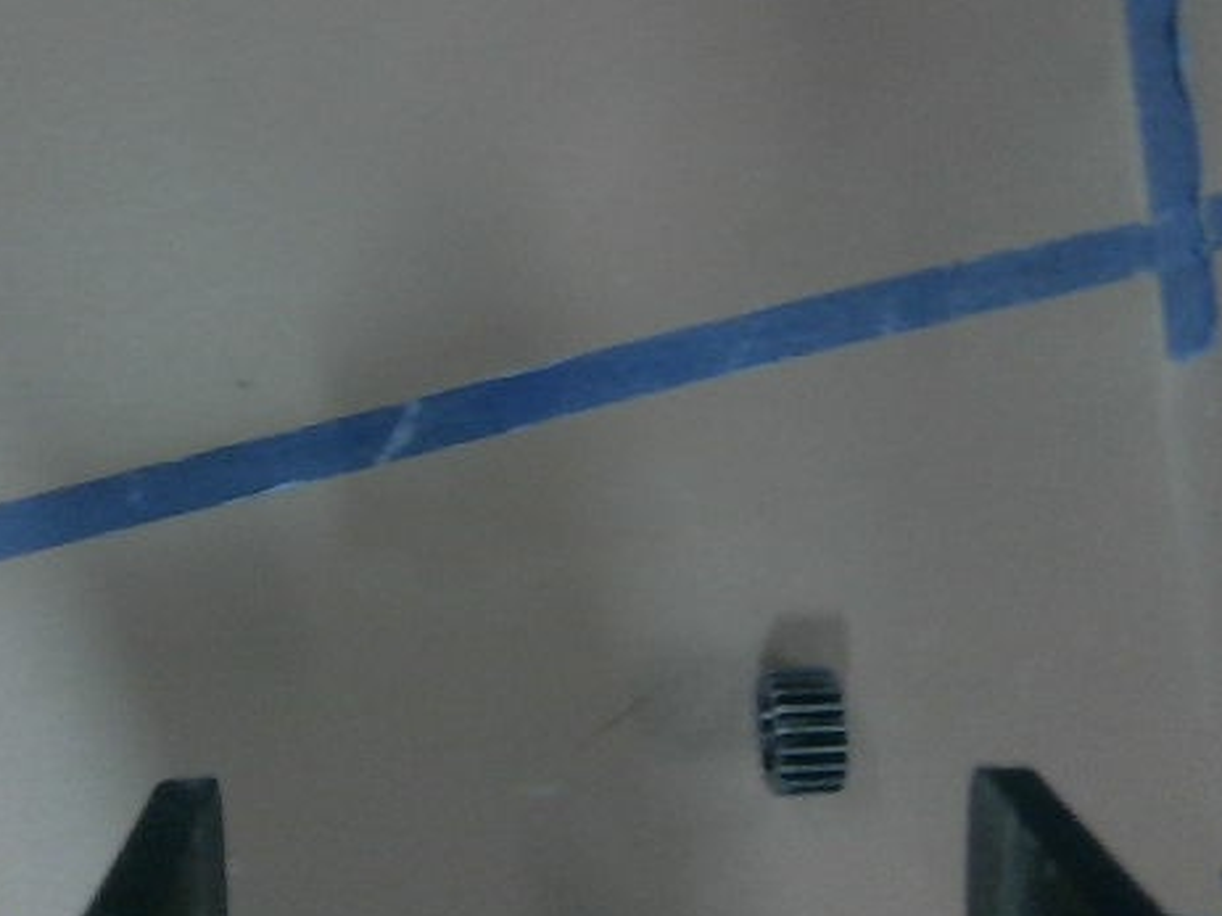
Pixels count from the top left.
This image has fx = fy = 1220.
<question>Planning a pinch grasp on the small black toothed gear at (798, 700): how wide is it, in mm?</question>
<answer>15 millimetres</answer>
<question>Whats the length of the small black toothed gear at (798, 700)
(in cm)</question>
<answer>2.2 centimetres</answer>
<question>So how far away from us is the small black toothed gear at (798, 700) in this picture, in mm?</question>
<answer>222 millimetres</answer>
